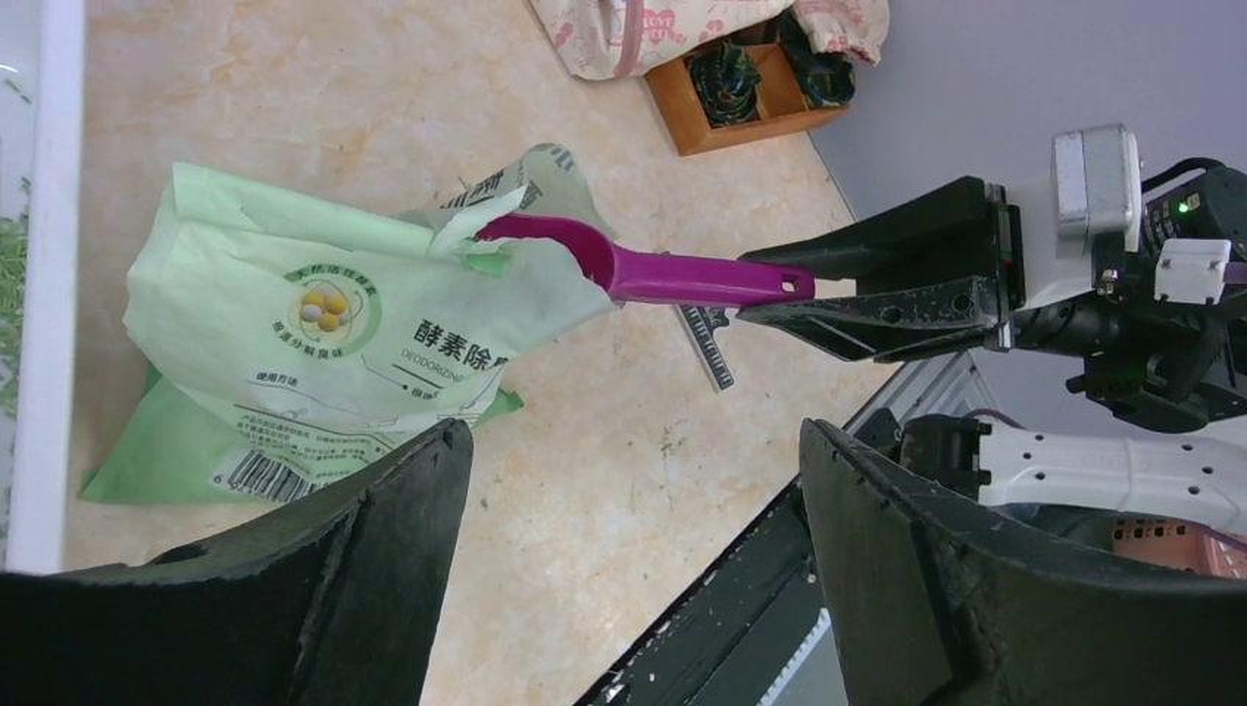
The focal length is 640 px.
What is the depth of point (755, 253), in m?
0.347
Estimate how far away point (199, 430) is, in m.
0.350
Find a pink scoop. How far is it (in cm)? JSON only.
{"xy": [647, 278], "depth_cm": 32.3}
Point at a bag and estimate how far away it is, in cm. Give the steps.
Pixel: (331, 322)
Edge pixels: (133, 338), (601, 312)
Apparent span = sqrt((601 - 133)**2 + (338 - 312)**2) = 469 px
Real span ~ 20.9 cm
Depth = focal length * real span / apparent span = 640 * 20.9 / 469 = 28.5 cm
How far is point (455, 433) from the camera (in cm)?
13.6
